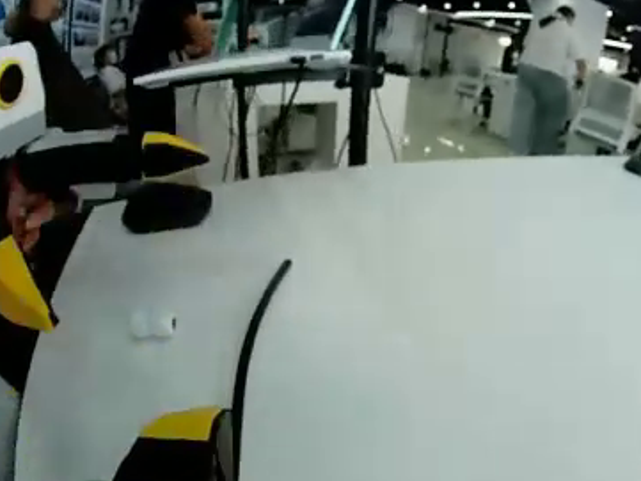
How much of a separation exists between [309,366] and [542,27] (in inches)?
153.16

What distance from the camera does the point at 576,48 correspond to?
2.596 meters

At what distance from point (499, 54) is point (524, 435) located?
590.4cm

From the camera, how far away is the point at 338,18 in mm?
414

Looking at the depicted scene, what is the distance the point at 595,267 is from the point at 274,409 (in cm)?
30.1

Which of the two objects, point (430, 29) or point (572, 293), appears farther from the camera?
point (430, 29)

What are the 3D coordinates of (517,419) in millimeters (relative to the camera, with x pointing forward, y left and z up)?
(160, -97, -96)

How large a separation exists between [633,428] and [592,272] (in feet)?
0.574

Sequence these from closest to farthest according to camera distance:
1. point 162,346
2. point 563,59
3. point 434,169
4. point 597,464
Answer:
point 597,464 → point 162,346 → point 434,169 → point 563,59

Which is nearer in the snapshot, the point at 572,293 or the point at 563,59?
the point at 572,293

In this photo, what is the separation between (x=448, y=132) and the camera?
395.9 centimetres

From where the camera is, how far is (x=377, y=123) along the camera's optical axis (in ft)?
6.061

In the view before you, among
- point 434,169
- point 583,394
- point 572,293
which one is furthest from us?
point 434,169

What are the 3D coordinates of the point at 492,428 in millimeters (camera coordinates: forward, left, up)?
(159, -81, -97)

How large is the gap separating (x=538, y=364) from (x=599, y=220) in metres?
0.287

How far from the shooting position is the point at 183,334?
230 millimetres

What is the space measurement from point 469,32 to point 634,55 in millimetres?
2958

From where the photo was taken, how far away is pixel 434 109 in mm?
4696

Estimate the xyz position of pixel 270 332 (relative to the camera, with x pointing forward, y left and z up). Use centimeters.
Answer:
(23.3, 3.3, -5.7)

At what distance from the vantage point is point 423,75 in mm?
5063

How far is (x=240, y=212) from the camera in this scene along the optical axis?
0.386 meters

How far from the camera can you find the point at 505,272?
0.915 ft

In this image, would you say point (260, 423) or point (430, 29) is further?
point (430, 29)
